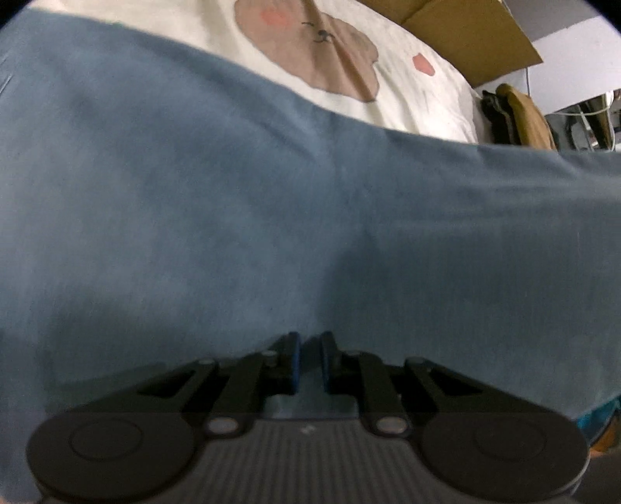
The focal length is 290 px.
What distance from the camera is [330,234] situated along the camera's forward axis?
0.191 meters

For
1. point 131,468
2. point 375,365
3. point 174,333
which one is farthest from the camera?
point 174,333

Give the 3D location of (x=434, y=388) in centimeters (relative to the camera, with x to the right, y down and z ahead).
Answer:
(3.6, 3.5, 7.3)

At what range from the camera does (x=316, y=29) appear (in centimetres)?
23.8

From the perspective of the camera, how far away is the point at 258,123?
178mm

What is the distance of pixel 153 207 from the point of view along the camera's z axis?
0.139 meters

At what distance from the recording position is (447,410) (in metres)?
0.062

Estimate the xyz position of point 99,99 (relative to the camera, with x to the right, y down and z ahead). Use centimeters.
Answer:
(-13.3, -10.6, 12.1)

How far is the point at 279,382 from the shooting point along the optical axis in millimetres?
95

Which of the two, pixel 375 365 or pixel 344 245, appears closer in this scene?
pixel 375 365

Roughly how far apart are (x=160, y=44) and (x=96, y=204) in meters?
0.134

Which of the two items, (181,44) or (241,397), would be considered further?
(181,44)

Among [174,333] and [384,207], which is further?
[384,207]

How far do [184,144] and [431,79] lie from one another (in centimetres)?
42.7

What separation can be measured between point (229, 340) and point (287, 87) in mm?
197

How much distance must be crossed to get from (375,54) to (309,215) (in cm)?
28.2

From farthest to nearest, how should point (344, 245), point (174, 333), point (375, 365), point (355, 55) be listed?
1. point (355, 55)
2. point (344, 245)
3. point (174, 333)
4. point (375, 365)

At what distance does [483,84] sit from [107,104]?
65.2cm

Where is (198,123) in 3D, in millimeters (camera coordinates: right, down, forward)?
(-71, -92, 155)

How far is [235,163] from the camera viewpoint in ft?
0.545

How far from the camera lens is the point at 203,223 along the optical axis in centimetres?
15.3

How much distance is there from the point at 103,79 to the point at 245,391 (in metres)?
0.204

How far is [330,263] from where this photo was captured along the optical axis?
0.608 feet
